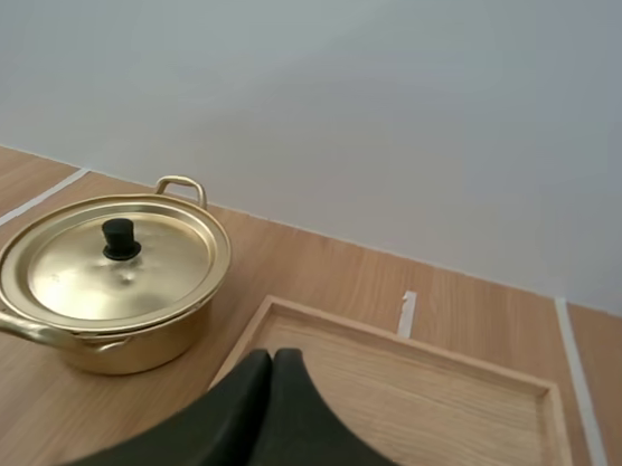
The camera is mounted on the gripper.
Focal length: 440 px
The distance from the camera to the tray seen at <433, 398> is 34.0 cm.
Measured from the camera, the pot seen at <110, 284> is 31.7 cm away.
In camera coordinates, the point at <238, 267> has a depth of 46.1 cm.
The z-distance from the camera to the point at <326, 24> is 40.1 cm.
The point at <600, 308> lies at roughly 46.4 cm from the camera.
